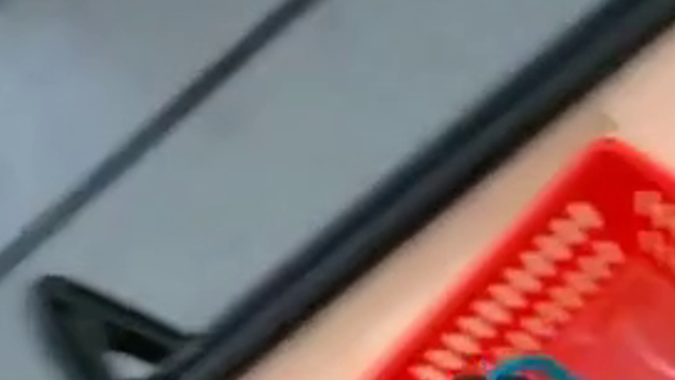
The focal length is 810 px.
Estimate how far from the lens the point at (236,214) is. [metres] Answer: 1.52
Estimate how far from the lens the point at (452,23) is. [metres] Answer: 1.48
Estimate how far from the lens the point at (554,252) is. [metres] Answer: 0.25
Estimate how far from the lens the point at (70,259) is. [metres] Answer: 1.70
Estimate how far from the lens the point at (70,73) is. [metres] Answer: 2.00
